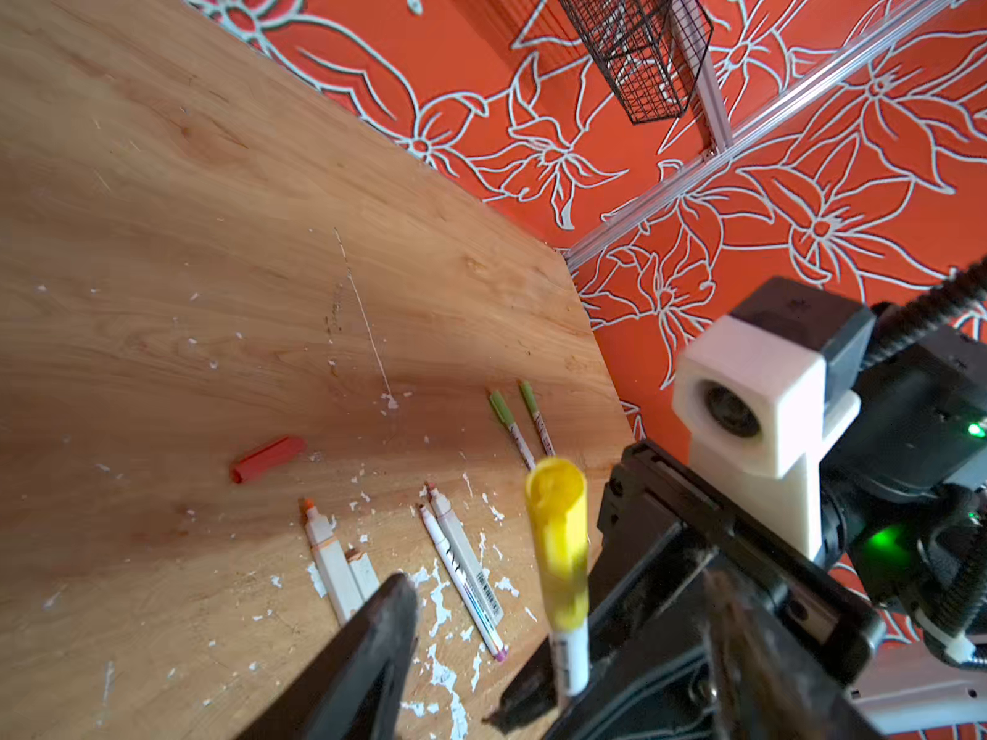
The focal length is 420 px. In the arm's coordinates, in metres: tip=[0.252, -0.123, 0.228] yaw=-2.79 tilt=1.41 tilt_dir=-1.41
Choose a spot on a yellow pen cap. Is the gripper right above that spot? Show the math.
Yellow pen cap: at (563, 512)
Spot straight below the gripper: (171, 736)
Offset right in the image ~ -0.016 m, ignoring height (the point only appears right of the landing spot because of the viewpoint)
Offset up in the image ~ 0.006 m
Image right, in the arm's axes = (cos(yaw), sin(yaw)) = (cos(-2.79), sin(-2.79)) = (-0.939, -0.344)
Image up, in the arm's axes = (-sin(yaw), cos(yaw)) = (0.344, -0.939)
Move = offset right * image right + offset up * image up = -0.016 * (-0.939, -0.344) + 0.006 * (0.344, -0.939) = (0.017, 0.000) m
Goal = tip + move = (0.252, -0.123) + (0.017, 0.000) = (0.269, -0.123) m
Distance to move = sqrt(0.017**2 + 0.000**2) = 0.017 m
Lined up (within 0.02 m)? 0.017 < 0.02, so yes
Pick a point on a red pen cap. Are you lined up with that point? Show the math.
Red pen cap: at (271, 456)
Spot straight below the gripper: (171, 736)
Offset right in the image ~ -0.022 m, ignoring height (the point only appears right of the landing spot because of the viewpoint)
Offset up in the image ~ 0.122 m
Image right, in the arm's axes = (cos(yaw), sin(yaw)) = (cos(-2.79), sin(-2.79)) = (-0.939, -0.344)
Image up, in the arm's axes = (-sin(yaw), cos(yaw)) = (0.344, -0.939)
Move = offset right * image right + offset up * image up = -0.022 * (-0.939, -0.344) + 0.122 * (0.344, -0.939) = (0.063, -0.107) m
Goal = tip + move = (0.252, -0.123) + (0.063, -0.107) = (0.315, -0.230) m
Distance to move = sqrt(0.063**2 + (-0.107)**2) = 0.124 m
Lined up (within 0.02 m)? 0.124 >= 0.02, so no
